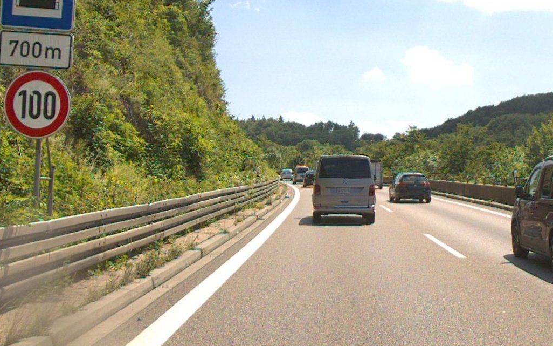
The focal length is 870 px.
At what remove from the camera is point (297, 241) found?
62.2 ft

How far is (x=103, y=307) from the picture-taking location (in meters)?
9.14

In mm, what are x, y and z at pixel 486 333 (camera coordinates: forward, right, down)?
(8129, 1996, 1459)

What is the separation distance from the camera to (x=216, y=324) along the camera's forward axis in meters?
8.81

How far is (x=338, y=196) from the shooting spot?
968 inches

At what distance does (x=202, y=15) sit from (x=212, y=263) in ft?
214

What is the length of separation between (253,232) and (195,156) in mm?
11505

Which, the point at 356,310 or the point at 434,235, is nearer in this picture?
the point at 356,310

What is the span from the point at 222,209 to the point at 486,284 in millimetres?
12898

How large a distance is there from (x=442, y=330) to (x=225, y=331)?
6.90ft

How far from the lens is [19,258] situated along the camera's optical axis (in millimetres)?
8625

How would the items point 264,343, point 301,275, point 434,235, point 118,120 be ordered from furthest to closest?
point 118,120 → point 434,235 → point 301,275 → point 264,343

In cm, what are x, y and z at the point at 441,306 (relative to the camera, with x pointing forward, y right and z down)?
(995, 191, 147)

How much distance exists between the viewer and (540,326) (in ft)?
28.2

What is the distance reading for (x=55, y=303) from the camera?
30.6ft

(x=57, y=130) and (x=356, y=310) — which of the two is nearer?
(x=356, y=310)

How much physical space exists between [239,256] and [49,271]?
6195 millimetres

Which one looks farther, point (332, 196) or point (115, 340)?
point (332, 196)

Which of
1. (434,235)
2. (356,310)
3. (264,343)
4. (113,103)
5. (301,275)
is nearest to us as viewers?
(264,343)

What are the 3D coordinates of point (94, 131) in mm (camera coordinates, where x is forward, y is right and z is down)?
(23503, -4758, -1038)

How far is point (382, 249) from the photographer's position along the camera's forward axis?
16932 millimetres

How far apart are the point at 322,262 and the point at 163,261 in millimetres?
3003

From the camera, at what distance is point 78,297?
9407 mm
